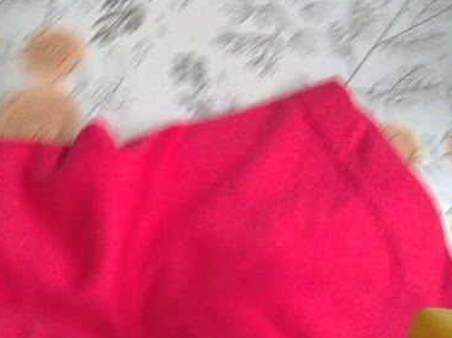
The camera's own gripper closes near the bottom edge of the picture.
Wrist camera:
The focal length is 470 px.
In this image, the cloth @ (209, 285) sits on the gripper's right.
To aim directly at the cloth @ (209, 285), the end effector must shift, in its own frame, down.
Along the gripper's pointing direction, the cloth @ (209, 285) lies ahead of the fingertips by 6.7 centimetres.
